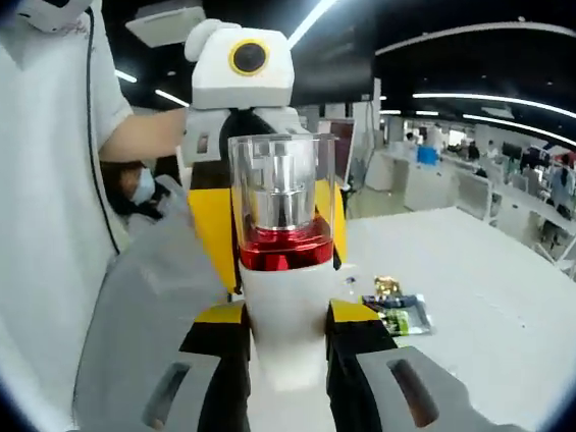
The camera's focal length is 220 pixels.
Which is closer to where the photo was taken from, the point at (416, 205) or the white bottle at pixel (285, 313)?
The white bottle at pixel (285, 313).

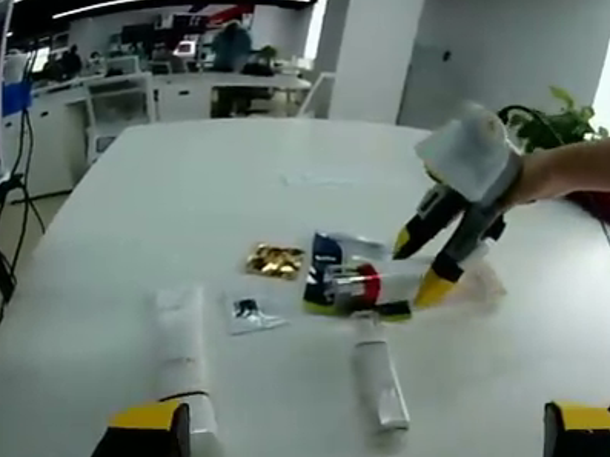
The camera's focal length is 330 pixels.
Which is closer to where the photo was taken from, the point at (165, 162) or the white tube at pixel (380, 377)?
The white tube at pixel (380, 377).

